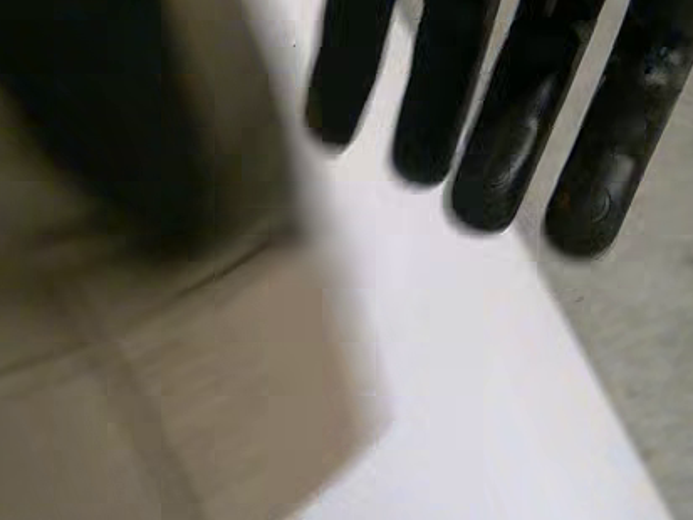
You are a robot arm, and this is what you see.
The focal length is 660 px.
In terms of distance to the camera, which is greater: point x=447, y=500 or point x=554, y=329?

Point x=554, y=329

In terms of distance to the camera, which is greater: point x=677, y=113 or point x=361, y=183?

Point x=677, y=113

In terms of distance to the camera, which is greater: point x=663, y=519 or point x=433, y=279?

Point x=663, y=519

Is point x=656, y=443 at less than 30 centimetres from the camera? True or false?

False

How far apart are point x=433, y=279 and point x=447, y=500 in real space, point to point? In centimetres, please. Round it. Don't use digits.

Twelve centimetres

